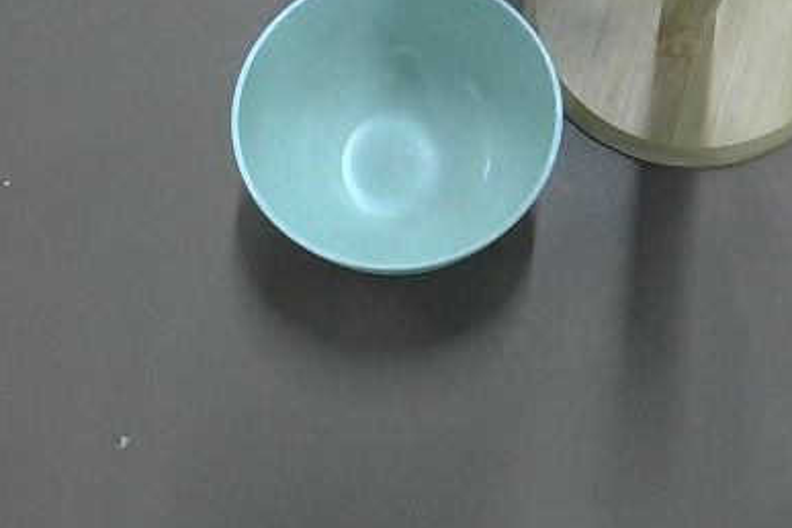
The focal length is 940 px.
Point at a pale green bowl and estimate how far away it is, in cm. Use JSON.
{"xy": [398, 107], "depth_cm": 42.8}
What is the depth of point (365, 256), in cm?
39.0
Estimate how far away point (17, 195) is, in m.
0.44
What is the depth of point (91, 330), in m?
0.42
